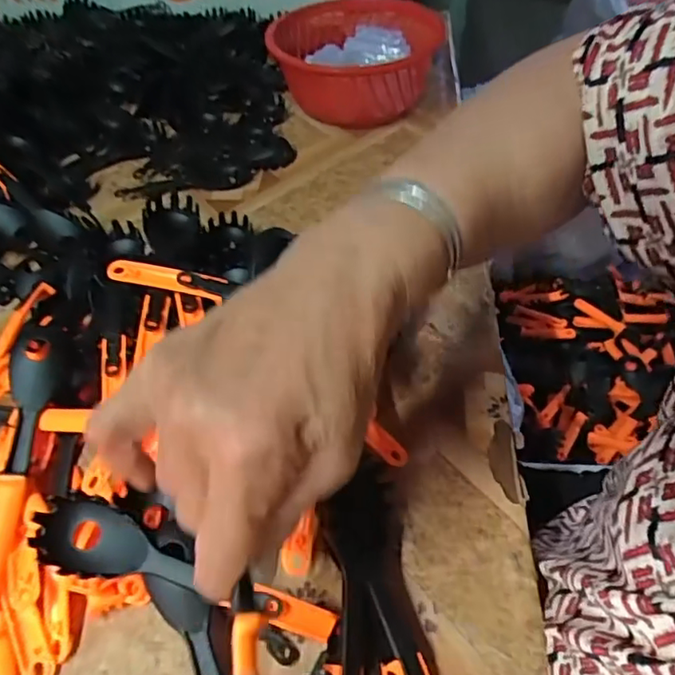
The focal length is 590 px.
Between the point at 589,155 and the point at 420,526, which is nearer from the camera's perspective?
the point at 589,155

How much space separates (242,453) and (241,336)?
46 millimetres

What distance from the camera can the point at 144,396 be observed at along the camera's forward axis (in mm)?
219

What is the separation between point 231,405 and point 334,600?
169 millimetres

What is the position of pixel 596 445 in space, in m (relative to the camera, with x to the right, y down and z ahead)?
(0.355, 0.148, 0.805)

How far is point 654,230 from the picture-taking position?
0.285m

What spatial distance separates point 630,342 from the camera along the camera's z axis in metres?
0.870

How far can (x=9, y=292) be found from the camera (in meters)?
0.471

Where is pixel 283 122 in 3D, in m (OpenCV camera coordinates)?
(-0.059, -0.236, 0.645)

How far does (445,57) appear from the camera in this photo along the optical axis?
73.5 cm

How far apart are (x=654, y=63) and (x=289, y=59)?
15.07 inches

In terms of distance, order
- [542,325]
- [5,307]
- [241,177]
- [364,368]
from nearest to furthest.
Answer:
[364,368], [5,307], [241,177], [542,325]

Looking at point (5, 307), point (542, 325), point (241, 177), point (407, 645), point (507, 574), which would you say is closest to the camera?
point (407, 645)

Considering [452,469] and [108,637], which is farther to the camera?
[452,469]

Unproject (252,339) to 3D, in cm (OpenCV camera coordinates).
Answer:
(-3.0, 0.1, 21.0)

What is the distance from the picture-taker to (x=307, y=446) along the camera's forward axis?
0.200 m

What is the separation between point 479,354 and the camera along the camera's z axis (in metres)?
0.417

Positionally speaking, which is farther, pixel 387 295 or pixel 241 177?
pixel 241 177

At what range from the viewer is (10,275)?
47.9 cm

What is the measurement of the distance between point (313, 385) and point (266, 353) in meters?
0.020

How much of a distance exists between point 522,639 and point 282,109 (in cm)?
56.3

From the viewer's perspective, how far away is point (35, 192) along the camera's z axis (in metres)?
0.525

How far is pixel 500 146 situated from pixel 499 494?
196mm
